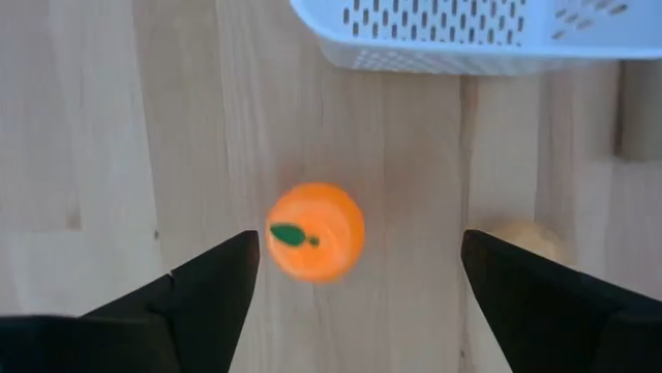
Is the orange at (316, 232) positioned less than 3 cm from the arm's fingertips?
no
